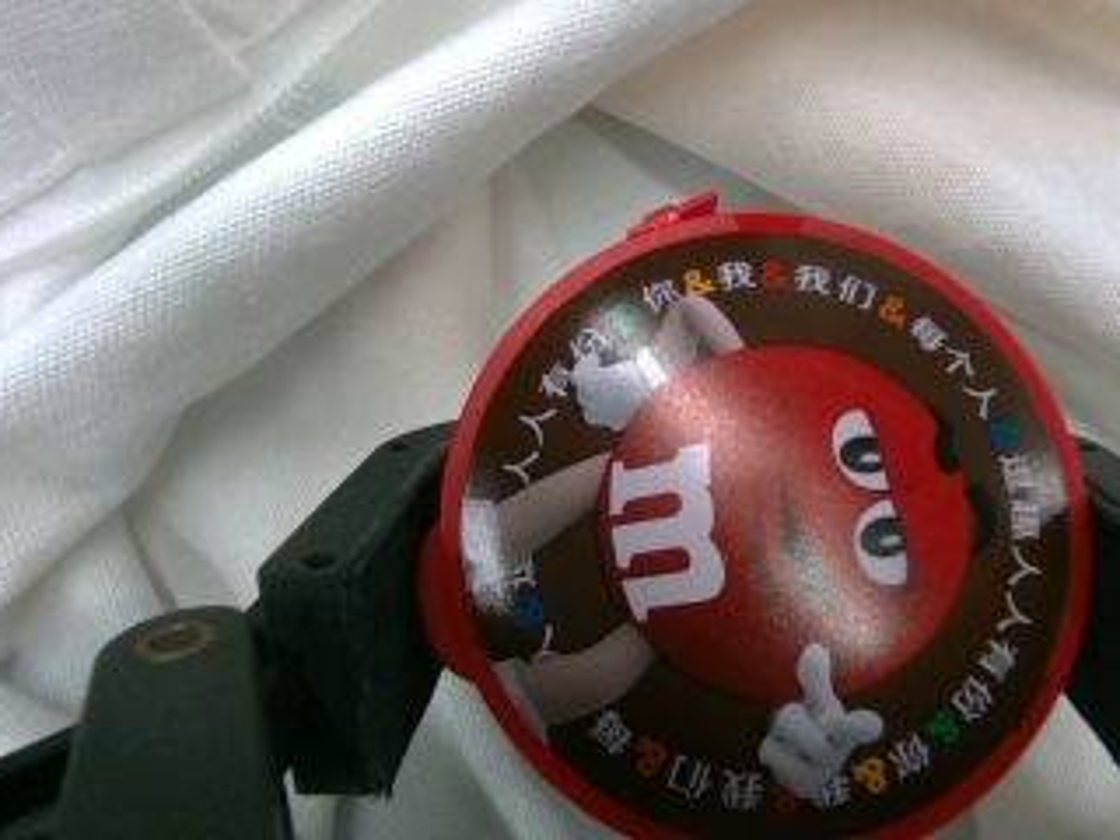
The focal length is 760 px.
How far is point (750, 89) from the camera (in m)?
0.13
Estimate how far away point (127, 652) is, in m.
0.06
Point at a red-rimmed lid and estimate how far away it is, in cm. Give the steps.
Location: (757, 551)
Endpoints: (449, 455), (1080, 619)
Size in pixels = sqrt((1080 - 449)**2 + (619 - 455)**2) = 652 px
Actual size ~ 6.0 cm
Depth = focal length * actual size / size in pixels = 760 * 6.0 / 652 = 7.0 cm
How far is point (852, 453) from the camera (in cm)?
7.3
